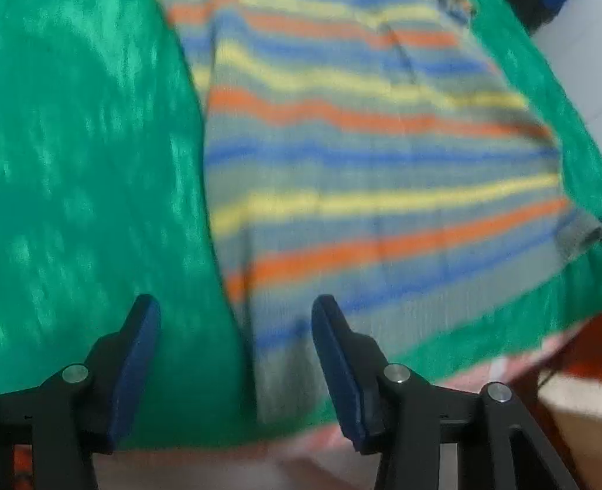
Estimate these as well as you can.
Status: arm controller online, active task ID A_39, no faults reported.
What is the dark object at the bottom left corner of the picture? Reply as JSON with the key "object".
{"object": "gripper finger"}
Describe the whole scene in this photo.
A grey knitted garment or cloth with yellow, orange and blue stripes lies spread out on a green surface. Dark gripper fingers reach in from the bottom of the view. A pinkish edge and some blurry items can be seen along the right and bottom sides.
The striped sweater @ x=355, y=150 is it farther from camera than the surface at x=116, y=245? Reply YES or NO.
YES
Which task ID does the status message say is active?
A_39
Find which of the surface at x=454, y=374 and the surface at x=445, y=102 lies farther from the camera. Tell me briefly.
The surface at x=445, y=102 is further.
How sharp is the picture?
Rather blurry and soft
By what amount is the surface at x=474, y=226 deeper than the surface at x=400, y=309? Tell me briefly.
Close to 1.6 in.
